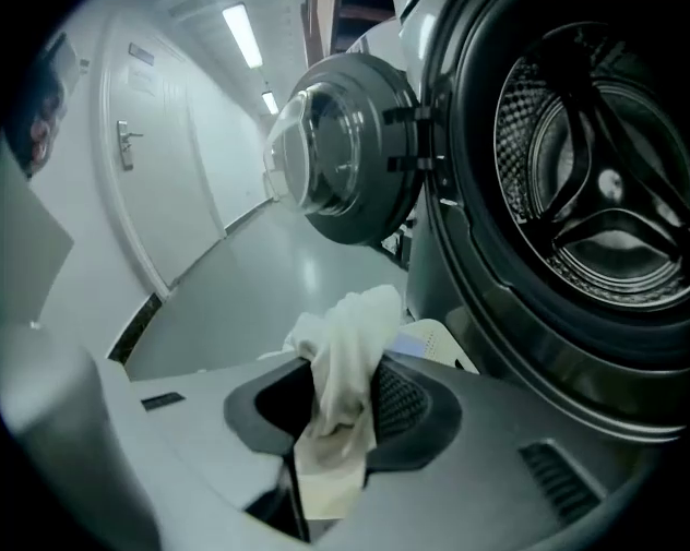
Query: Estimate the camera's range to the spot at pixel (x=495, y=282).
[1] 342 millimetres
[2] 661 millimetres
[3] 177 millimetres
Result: [3]
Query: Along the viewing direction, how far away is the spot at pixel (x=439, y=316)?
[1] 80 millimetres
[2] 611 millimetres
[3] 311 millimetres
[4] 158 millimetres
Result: [3]
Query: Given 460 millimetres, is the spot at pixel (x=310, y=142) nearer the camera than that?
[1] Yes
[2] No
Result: [1]
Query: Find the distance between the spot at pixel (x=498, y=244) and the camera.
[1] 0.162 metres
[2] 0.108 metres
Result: [1]
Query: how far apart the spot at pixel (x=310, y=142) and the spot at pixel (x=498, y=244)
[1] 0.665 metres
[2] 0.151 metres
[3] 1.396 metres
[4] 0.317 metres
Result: [4]
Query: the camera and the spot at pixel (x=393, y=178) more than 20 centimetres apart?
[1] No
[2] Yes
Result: [2]
